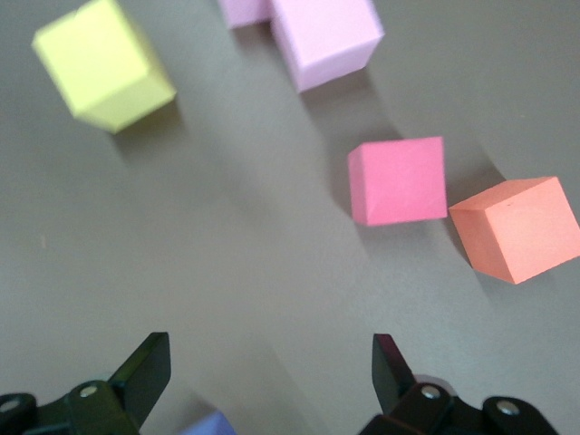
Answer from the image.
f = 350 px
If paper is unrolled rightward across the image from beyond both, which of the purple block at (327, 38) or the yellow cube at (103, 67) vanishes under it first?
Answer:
the yellow cube
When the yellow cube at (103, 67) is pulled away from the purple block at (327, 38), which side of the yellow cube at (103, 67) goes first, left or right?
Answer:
left
